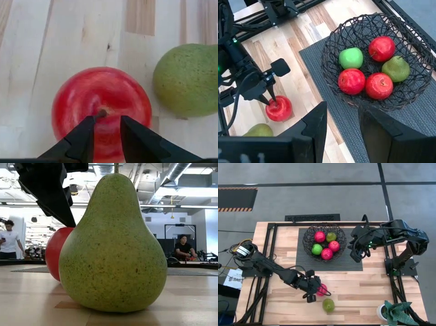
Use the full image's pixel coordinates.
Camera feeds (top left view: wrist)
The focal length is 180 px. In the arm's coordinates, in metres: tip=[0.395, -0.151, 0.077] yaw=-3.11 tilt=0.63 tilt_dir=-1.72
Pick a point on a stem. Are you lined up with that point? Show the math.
Stem: pixel (101, 112)
Where the gripper would land if lowered straight down: (102, 125)
Offset right in the image ≈ 0.000 m
Offset up in the image ≈ 0.011 m
Image right, in the arm's axes = (cos(yaw), sin(yaw)) = (cos(-3.11), sin(-3.11)) = (-1.000, -0.032)
Image up, in the arm's axes = (-sin(yaw), cos(yaw)) = (0.032, -1.000)
Move = offset right · image right + offset up · image up = 0.000 · (-1.000, -0.032) + 0.011 · (0.032, -1.000) = (0.000, -0.011) m
Target = tip + move = (0.395, -0.151) + (0.000, -0.011) = (0.395, -0.162) m
Length of the move = √(0.000² + (-0.011)²) = 0.011 m
Lined up (within 0.02 m)? 0.011 < 0.02, so yes
